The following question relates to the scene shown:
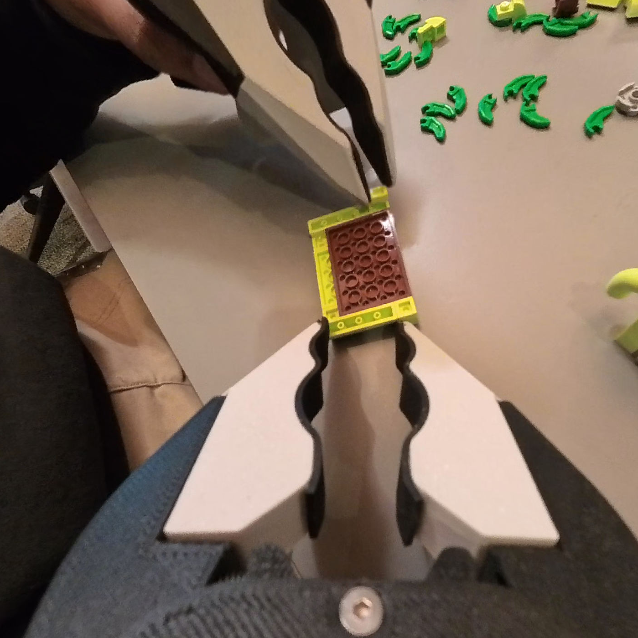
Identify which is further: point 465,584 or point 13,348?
point 13,348

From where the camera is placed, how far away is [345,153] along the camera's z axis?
6.27 inches

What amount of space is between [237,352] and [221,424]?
0.310 ft

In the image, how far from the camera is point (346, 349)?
0.531ft

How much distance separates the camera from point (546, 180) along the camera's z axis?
6.54 inches

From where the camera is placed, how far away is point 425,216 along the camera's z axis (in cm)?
17.9

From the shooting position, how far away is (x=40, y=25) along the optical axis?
0.216 meters

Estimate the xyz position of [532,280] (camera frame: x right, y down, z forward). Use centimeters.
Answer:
(9.1, -1.6, 14.8)

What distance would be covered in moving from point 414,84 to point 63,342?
234mm

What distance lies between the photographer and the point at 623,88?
0.168 meters

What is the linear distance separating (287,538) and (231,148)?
9.20 inches

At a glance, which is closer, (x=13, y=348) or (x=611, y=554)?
(x=611, y=554)

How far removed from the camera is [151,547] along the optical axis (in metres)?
0.061

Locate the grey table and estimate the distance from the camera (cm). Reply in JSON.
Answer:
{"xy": [518, 212], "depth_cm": 16.4}

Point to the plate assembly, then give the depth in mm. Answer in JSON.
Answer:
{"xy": [364, 272], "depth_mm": 163}

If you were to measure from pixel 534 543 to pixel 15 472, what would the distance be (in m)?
0.178

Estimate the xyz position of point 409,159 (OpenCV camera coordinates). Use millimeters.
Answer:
(49, -82, 197)

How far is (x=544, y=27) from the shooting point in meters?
0.205
